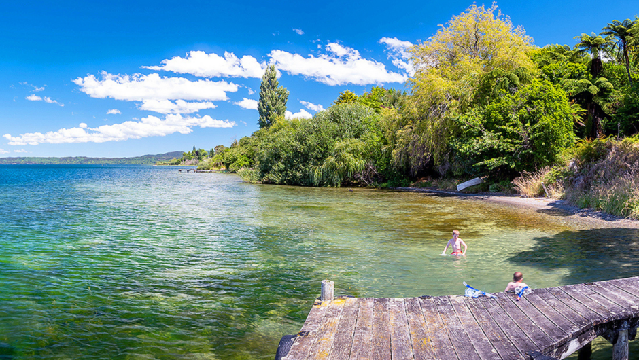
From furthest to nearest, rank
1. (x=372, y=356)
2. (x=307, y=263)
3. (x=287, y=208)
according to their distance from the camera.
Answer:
(x=287, y=208)
(x=307, y=263)
(x=372, y=356)

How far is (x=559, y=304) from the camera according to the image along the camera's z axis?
546cm

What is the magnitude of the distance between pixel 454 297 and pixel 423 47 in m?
33.1

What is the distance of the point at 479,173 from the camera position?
30.9 m

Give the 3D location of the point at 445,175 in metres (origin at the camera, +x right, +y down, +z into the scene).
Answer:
(11.69, -0.41, 34.94)

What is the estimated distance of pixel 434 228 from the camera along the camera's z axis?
15.8 m

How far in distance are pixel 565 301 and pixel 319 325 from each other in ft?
12.4

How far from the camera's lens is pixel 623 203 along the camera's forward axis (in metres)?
16.2

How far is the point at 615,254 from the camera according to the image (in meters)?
10.8

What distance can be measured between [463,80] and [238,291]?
28.6 m

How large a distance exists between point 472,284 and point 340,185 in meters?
32.4

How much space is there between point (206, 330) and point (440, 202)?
20.9 meters

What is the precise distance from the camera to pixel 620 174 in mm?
18469

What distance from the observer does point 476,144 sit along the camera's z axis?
90.6ft

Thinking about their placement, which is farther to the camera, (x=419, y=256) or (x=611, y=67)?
(x=611, y=67)

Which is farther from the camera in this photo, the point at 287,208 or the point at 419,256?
the point at 287,208

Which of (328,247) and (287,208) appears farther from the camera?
(287,208)

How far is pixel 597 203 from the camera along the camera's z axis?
59.7ft

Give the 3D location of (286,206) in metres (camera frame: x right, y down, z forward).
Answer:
(-2.12, 1.73, 24.27)

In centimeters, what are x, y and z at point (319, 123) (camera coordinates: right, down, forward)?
(4, -678, 4500)

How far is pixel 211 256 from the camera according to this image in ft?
38.2

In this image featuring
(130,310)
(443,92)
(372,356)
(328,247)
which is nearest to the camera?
(372,356)

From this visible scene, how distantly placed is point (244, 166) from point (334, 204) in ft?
173
